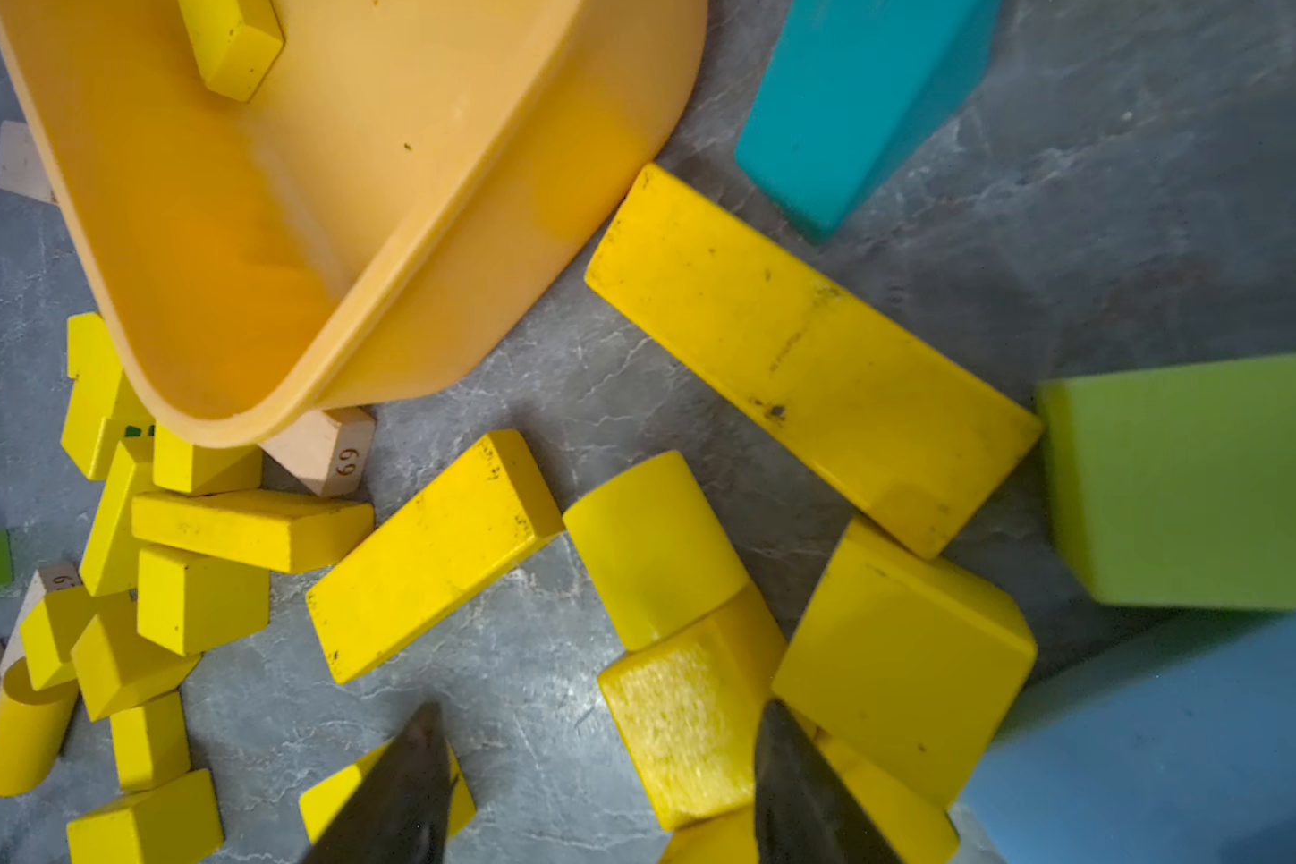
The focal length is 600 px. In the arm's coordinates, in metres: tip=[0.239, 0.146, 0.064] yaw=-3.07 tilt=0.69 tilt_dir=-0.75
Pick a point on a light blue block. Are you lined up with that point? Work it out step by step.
Light blue block: at (879, 61)
Spot straight below the gripper: (659, 683)
Error right in the image ~ 0.040 m
Error up in the image ~ 0.104 m
Image right, in the arm's axes = (cos(yaw), sin(yaw)) = (cos(-3.07), sin(-3.07)) = (-0.997, -0.072)
Image up, in the arm's axes = (-sin(yaw), cos(yaw)) = (0.072, -0.997)
Move = error right * image right + error up * image up = 0.040 * (-0.997, -0.072) + 0.104 * (0.072, -0.997) = (-0.032, -0.107) m
New position = tip + move = (0.239, 0.146) + (-0.032, -0.107) = (0.207, 0.039) m
Distance to move = sqrt((-0.032)**2 + (-0.107)**2) = 0.112 m
Lined up (within 0.02 m)? 0.112 >= 0.02, so no
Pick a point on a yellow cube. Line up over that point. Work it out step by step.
Yellow cube: at (486, 515)
Spot straight below the gripper: (659, 683)
Error right in the image ~ -0.053 m
Error up in the image ~ 0.024 m
Image right, in the arm's axes = (cos(yaw), sin(yaw)) = (cos(-3.07), sin(-3.07)) = (-0.997, -0.072)
Image up, in the arm's axes = (-sin(yaw), cos(yaw)) = (0.072, -0.997)
Move = error right * image right + error up * image up = -0.053 * (-0.997, -0.072) + 0.024 * (0.072, -0.997) = (0.055, -0.020) m
New position = tip + move = (0.239, 0.146) + (0.055, -0.020) = (0.294, 0.126) m
Distance to move = sqrt(0.055**2 + (-0.020)**2) = 0.059 m
Lined up already (within 0.02 m)? 0.059 >= 0.02, so no
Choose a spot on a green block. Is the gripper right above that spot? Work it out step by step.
Green block: at (1219, 496)
Spot straight below the gripper: (659, 683)
Error right in the image ~ 0.079 m
Error up in the image ~ 0.038 m
Image right, in the arm's axes = (cos(yaw), sin(yaw)) = (cos(-3.07), sin(-3.07)) = (-0.997, -0.072)
Image up, in the arm's axes = (-sin(yaw), cos(yaw)) = (0.072, -0.997)
Move = error right * image right + error up * image up = 0.079 * (-0.997, -0.072) + 0.038 * (0.072, -0.997) = (-0.076, -0.044) m
New position = tip + move = (0.239, 0.146) + (-0.076, -0.044) = (0.163, 0.102) m
Distance to move = sqrt((-0.076)**2 + (-0.044)**2) = 0.088 m
Lined up (within 0.02 m)? 0.088 >= 0.02, so no
